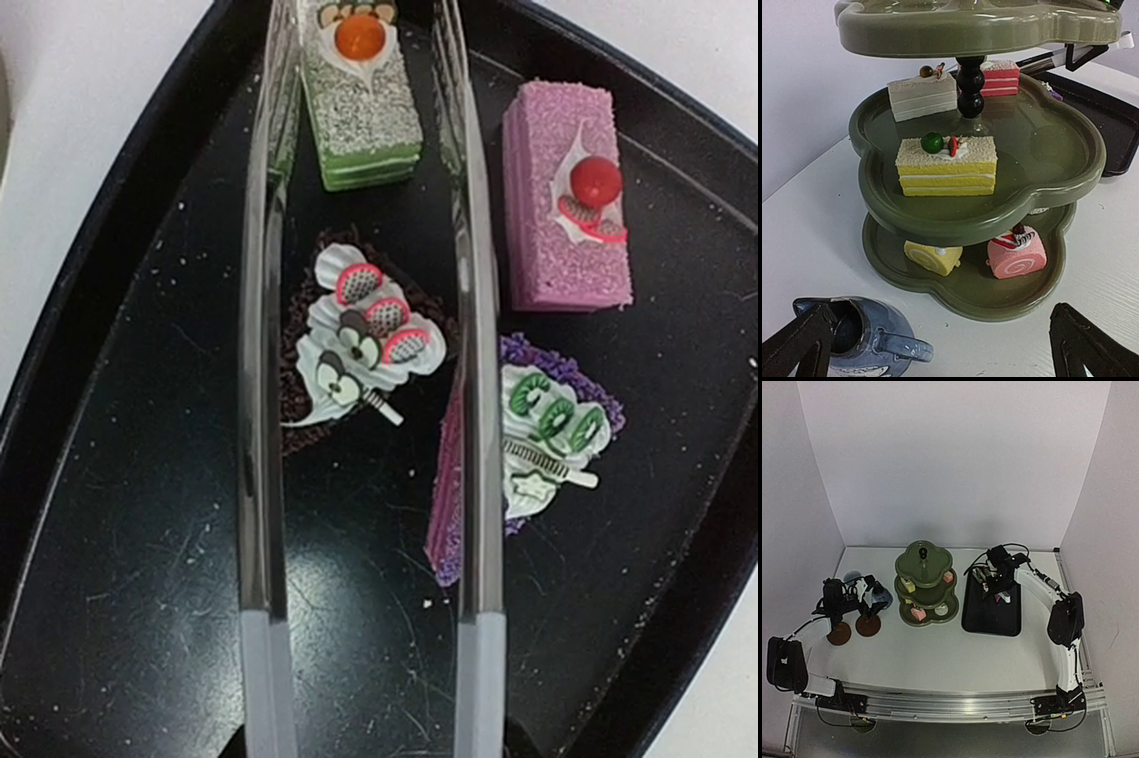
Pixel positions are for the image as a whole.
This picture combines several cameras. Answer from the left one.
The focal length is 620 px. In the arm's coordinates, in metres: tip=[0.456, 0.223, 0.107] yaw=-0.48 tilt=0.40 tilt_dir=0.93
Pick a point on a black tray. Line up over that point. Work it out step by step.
Black tray: pixel (143, 597)
Where the gripper would land: (357, 573)
Gap right in the image ≈ -0.073 m
Gap up in the image ≈ -0.009 m
Image right, in the arm's axes = (cos(yaw), sin(yaw)) = (cos(-0.48), sin(-0.48)) = (0.887, -0.462)
Image up, in the arm's axes = (-sin(yaw), cos(yaw)) = (0.462, 0.887)
Move = gap right × image right + gap up × image up = -0.073 × (0.887, -0.462) + (-0.009) × (0.462, 0.887) = (-0.069, 0.026) m
Target = tip + move = (0.456, 0.223) + (-0.069, 0.026) = (0.387, 0.249) m
Distance to move = √((-0.069)² + 0.026²) = 0.074 m
Already lined up (within 0.02 m)? 0.074 ≥ 0.02, so no
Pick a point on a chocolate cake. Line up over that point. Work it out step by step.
Chocolate cake: pixel (360, 344)
Where the gripper would land: (357, 573)
Gap right in the image ≈ 0.001 m
Gap up in the image ≈ 0.070 m
Image right, in the arm's axes = (cos(yaw), sin(yaw)) = (cos(-0.48), sin(-0.48)) = (0.887, -0.462)
Image up, in the arm's axes = (-sin(yaw), cos(yaw)) = (0.462, 0.887)
Move = gap right × image right + gap up × image up = 0.001 × (0.887, -0.462) + 0.070 × (0.462, 0.887) = (0.033, 0.062) m
Target = tip + move = (0.456, 0.223) + (0.033, 0.062) = (0.489, 0.285) m
Distance to move = √(0.033² + 0.062²) = 0.070 m
Already lined up (within 0.02 m)? 0.070 ≥ 0.02, so no
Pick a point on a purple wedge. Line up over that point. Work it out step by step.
Purple wedge: pixel (532, 435)
Where the gripper would land: (357, 573)
Gap right in the image ≈ 0.045 m
Gap up in the image ≈ 0.047 m
Image right, in the arm's axes = (cos(yaw), sin(yaw)) = (cos(-0.48), sin(-0.48)) = (0.887, -0.462)
Image up, in the arm's axes = (-sin(yaw), cos(yaw)) = (0.462, 0.887)
Move = gap right × image right + gap up × image up = 0.045 × (0.887, -0.462) + 0.047 × (0.462, 0.887) = (0.062, 0.021) m
Target = tip + move = (0.456, 0.223) + (0.062, 0.021) = (0.518, 0.244) m
Distance to move = √(0.062² + 0.021²) = 0.065 m
Already lined up (within 0.02 m)? 0.065 ≥ 0.02, so no
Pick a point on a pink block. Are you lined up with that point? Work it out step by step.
Pink block: pixel (565, 196)
Where the gripper would land: (357, 573)
Gap right in the image ≈ 0.056 m
Gap up in the image ≈ 0.111 m
Image right, in the arm's axes = (cos(yaw), sin(yaw)) = (cos(-0.48), sin(-0.48)) = (0.887, -0.462)
Image up, in the arm's axes = (-sin(yaw), cos(yaw)) = (0.462, 0.887)
Move = gap right × image right + gap up × image up = 0.056 × (0.887, -0.462) + 0.111 × (0.462, 0.887) = (0.101, 0.073) m
Target = tip + move = (0.456, 0.223) + (0.101, 0.073) = (0.557, 0.296) m
Distance to move = √(0.101² + 0.073²) = 0.125 m
Lined up (within 0.02 m)? 0.125 ≥ 0.02, so no
